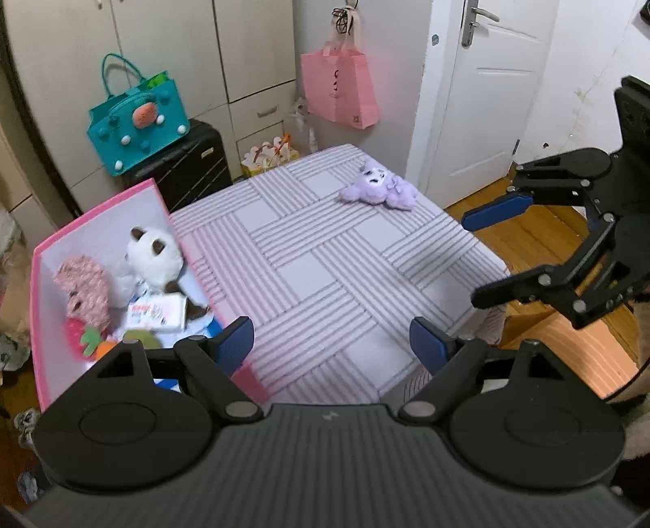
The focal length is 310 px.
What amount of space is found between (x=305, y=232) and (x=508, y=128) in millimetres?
1342

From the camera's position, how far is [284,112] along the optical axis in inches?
49.24

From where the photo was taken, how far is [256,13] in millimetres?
836

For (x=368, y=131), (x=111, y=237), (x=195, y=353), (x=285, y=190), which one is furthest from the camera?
(x=368, y=131)

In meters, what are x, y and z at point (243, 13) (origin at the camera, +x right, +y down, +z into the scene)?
(-0.301, -0.853, 0.807)

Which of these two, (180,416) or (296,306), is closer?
(180,416)

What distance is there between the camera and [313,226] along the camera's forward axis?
424mm

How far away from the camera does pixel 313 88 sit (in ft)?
3.290

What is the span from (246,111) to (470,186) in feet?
3.616

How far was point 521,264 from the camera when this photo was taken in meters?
1.176

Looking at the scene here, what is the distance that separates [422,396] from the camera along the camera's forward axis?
6.3 centimetres

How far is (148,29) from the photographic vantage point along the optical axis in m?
0.624

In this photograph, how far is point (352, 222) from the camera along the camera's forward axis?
1.408ft

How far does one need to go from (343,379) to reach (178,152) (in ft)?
2.663

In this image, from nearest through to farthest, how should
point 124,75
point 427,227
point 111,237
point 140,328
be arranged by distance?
point 140,328
point 111,237
point 427,227
point 124,75

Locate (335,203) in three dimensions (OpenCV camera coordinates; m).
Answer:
(0.012, -0.072, 0.455)

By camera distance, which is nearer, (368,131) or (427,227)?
(427,227)

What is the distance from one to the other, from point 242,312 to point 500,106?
4.232 ft

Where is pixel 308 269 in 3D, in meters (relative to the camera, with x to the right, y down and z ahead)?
(-0.024, 0.022, 0.377)

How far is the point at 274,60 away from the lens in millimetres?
1036

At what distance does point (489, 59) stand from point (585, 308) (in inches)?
42.82

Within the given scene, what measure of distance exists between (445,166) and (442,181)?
0.249 ft
